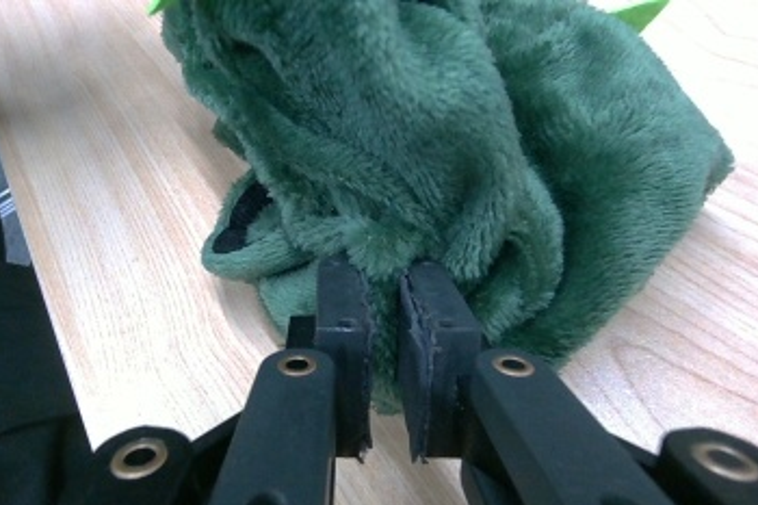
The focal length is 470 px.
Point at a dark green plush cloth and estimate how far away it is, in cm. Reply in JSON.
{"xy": [471, 135], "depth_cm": 7.9}
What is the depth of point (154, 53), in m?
0.248
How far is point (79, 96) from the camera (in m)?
0.244
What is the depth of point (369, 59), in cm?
7.7
